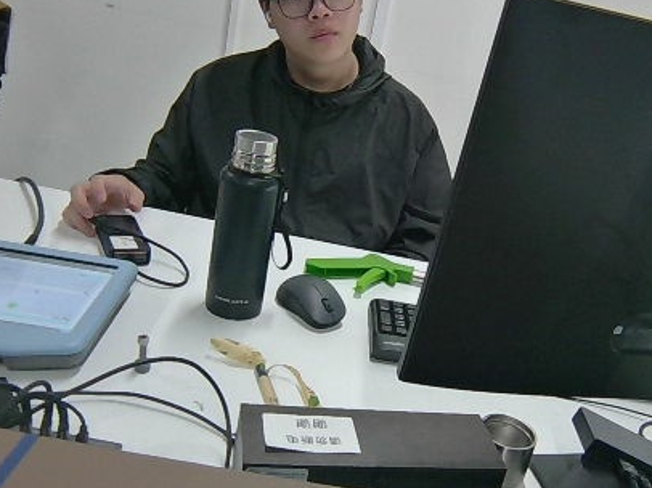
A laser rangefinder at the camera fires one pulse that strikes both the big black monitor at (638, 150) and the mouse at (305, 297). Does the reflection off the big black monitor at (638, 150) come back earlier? Yes.
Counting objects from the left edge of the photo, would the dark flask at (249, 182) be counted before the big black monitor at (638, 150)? Yes.
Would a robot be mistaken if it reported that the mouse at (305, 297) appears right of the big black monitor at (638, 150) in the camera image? Yes.
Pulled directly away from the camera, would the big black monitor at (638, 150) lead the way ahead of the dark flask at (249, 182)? No.
